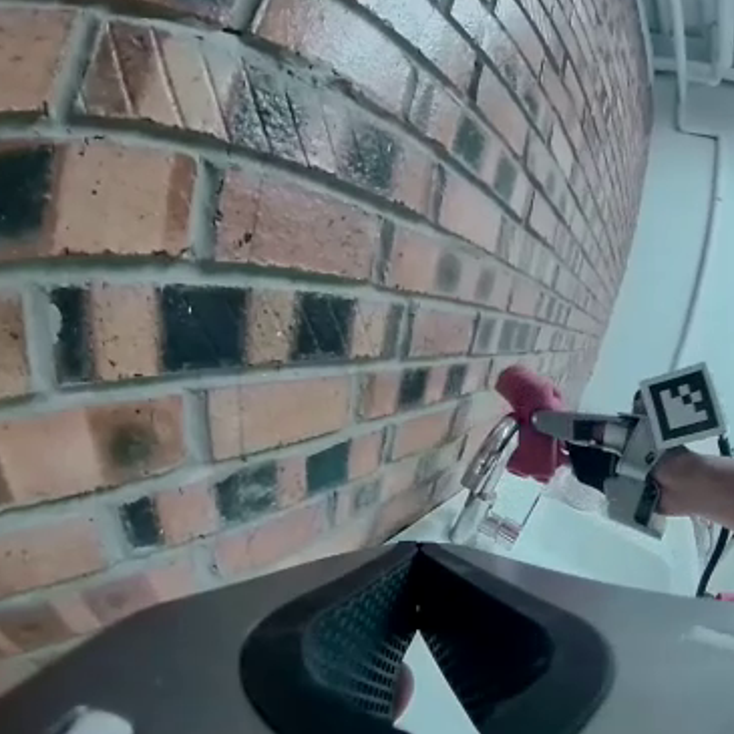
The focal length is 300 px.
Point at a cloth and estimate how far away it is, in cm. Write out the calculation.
Location: (535, 459)
Opposite edges: (525, 369), (542, 481)
Size in pixels = sqrt((542 - 525)^2 + (481 - 369)^2) = 113 px
Real size ≈ 13.1 cm
Distance from the camera = focal length * real size / size in pixels = 300 * 13.1 / 113 = 34.8 cm
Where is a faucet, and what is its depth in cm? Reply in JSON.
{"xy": [485, 467], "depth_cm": 29.7}
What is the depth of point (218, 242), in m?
0.126
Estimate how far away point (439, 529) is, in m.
0.461
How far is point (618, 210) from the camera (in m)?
0.749
